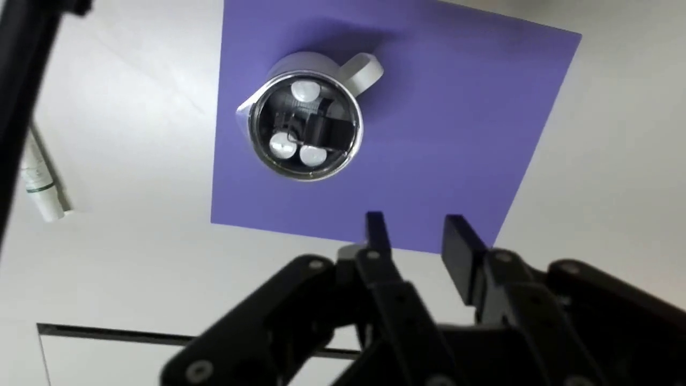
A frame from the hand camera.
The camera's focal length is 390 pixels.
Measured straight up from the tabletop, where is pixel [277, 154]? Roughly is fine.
about 89 millimetres
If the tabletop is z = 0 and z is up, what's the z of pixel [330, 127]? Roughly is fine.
about 91 millimetres
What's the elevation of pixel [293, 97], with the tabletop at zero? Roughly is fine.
about 83 millimetres
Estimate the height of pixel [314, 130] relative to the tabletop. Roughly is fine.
about 94 millimetres
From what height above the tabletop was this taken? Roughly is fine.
about 380 millimetres
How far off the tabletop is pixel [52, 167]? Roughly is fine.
about 0 millimetres
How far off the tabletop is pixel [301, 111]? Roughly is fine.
about 79 millimetres
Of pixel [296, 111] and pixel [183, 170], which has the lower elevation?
pixel [183, 170]
